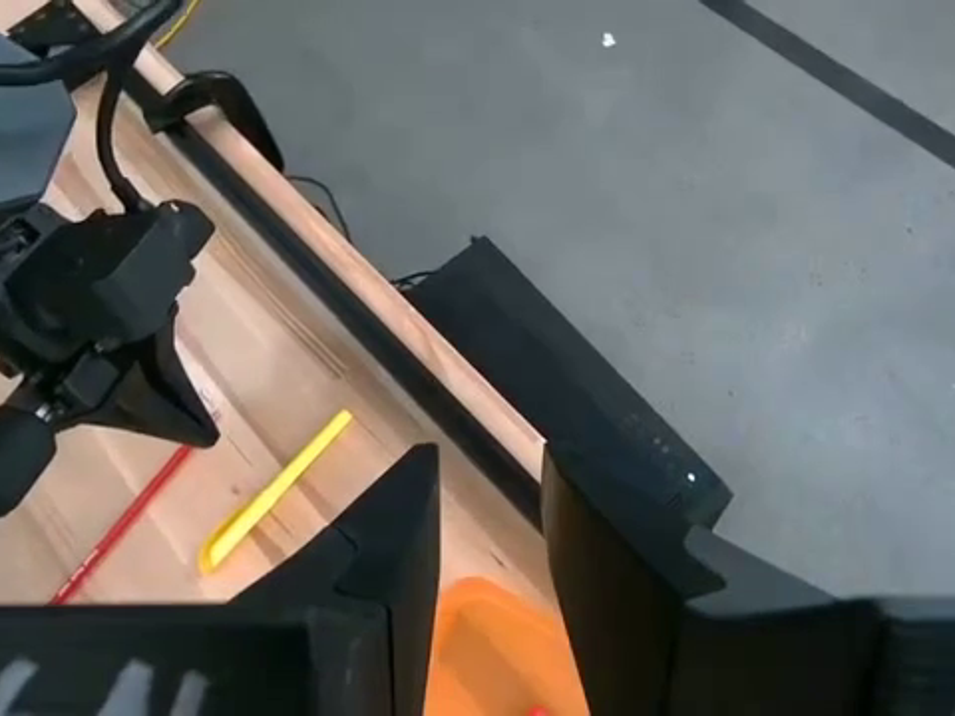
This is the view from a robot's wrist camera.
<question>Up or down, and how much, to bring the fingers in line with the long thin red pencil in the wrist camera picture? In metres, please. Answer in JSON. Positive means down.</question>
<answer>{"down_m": 0.234}</answer>
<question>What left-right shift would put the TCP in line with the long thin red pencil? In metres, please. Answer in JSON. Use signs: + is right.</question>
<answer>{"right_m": -0.252}</answer>
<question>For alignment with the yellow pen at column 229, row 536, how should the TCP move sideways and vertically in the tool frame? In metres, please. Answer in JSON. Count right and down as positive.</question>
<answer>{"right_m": -0.147, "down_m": 0.202}</answer>
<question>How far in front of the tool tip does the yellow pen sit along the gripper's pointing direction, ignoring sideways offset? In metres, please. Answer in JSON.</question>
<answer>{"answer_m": 0.258}</answer>
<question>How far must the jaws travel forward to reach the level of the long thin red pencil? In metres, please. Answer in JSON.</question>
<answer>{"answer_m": 0.245}</answer>
